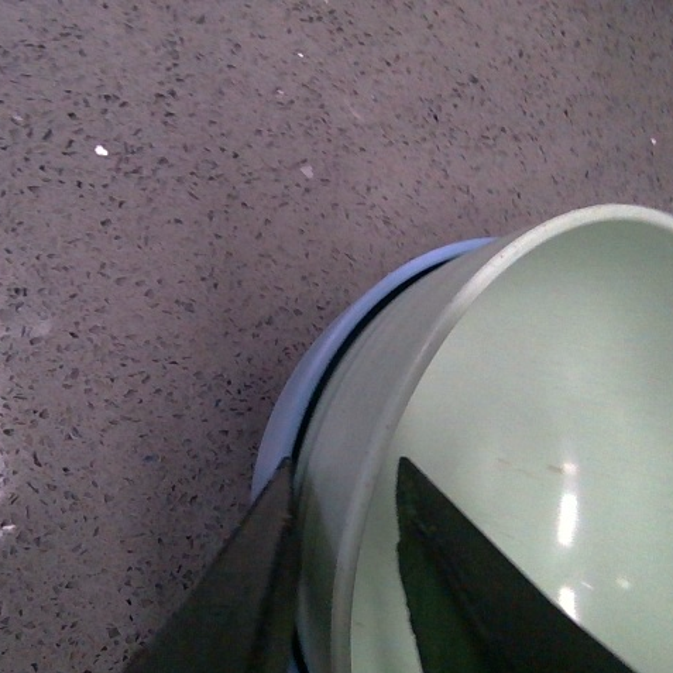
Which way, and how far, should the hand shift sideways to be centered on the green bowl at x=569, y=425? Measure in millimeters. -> Probably 77 millimeters right.
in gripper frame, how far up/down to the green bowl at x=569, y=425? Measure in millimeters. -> You'd move 35 millimeters down.
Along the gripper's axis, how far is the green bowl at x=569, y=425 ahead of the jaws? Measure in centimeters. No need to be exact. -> About 6 centimeters, forward only.
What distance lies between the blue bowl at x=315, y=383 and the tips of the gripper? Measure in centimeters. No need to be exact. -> About 2 centimeters straight-line.
